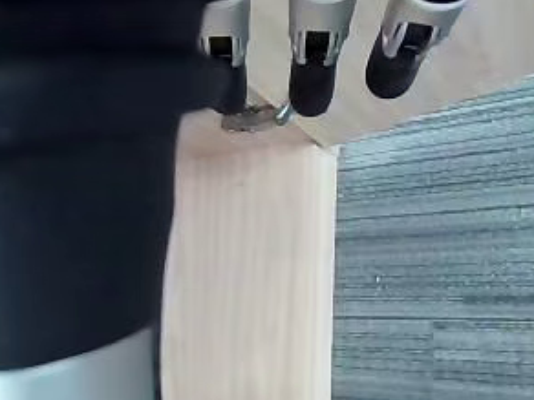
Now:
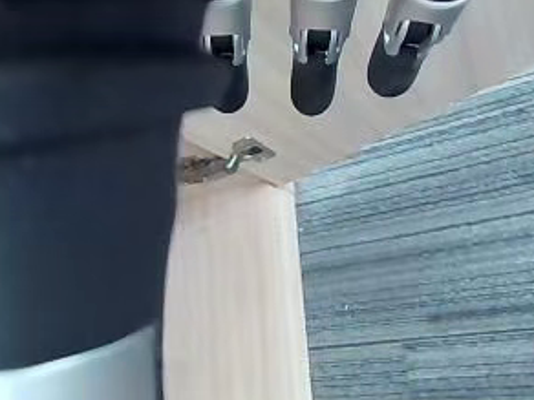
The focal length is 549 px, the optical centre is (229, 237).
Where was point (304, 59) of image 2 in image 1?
on the gripper
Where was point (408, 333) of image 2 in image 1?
[439, 312]
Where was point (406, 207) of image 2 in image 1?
[454, 184]
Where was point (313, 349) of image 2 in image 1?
[339, 318]
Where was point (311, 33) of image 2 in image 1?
on the gripper
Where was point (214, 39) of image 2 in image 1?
on the gripper
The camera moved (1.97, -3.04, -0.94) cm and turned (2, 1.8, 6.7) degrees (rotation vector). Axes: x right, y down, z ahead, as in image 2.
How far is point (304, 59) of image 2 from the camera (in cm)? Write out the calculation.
Same point in image 1: it moves with the camera, so can't triangulate
Estimated depth ~ 18.2 cm
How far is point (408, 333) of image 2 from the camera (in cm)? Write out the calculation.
Same point in image 1: (439, 312)
Lens distortion: small
Corrected for the turn = (439, 312) rotated by (-2, -1.8, -6.7) degrees = (429, 307)
Parallax in y = 307 - 333 = -26 px
Pixels from centre = 307 - 237 = 70 px
Depth = (focal length * move down - pixels from centre * move ahead) / parallax = (549 * (-3.04) - 70 * (-0.94)) / (-26) = (-1668.96 - (-65.8)) / (-26) = -1603.16 / (-26) = 61.7 cm
